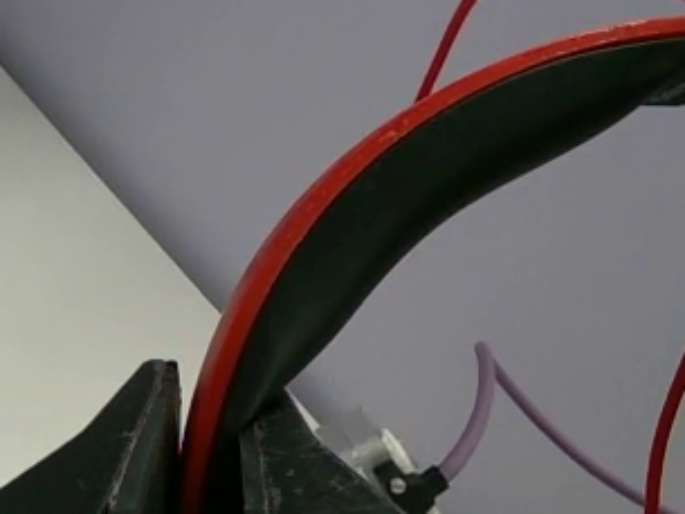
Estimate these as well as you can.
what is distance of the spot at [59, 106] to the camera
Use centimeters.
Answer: About 88.7 cm.
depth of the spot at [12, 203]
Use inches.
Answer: About 29.4 in.
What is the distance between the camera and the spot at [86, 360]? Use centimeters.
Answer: About 68.8 cm.
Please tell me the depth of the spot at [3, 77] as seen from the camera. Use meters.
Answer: About 0.866 m.
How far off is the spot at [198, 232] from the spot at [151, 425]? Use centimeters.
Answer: About 77.1 cm.
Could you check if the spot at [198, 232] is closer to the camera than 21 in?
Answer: No.
